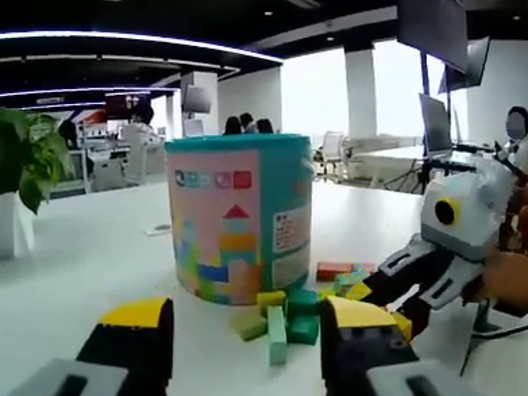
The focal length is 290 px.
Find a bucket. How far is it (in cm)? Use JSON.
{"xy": [241, 187], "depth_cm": 30.4}
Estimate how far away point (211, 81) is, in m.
6.279
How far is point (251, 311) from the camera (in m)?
0.294
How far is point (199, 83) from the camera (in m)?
6.131
